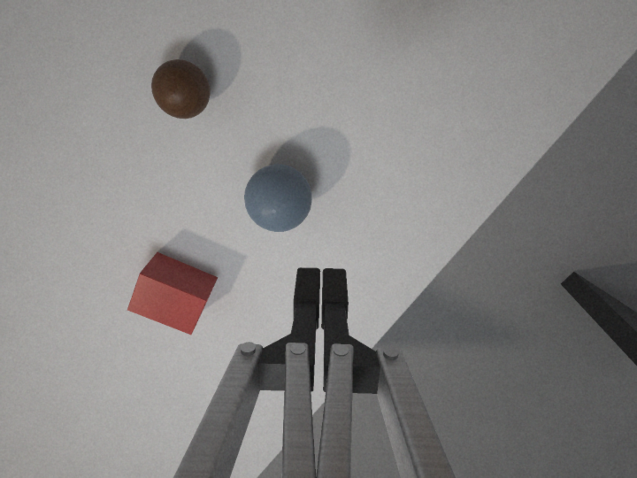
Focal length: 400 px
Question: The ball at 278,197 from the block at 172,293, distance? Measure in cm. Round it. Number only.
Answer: 14

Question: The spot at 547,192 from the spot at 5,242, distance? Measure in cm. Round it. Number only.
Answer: 143

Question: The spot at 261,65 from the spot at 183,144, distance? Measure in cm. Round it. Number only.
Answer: 10

